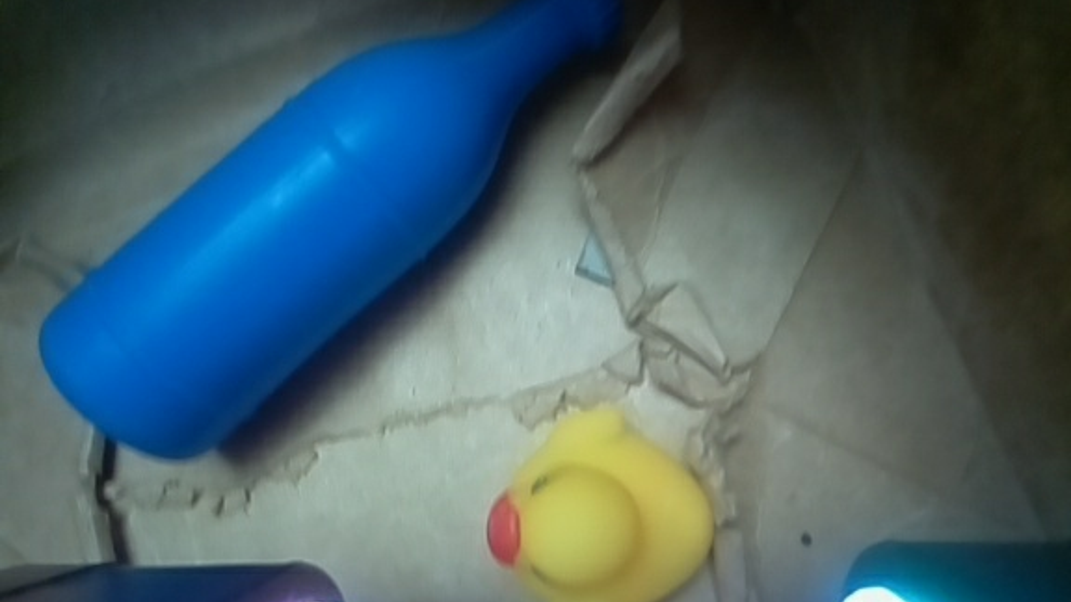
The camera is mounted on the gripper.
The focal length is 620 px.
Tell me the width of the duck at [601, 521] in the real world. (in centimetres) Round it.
Around 3 centimetres across.

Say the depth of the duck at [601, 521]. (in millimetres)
Roughly 91 millimetres from the viewpoint.

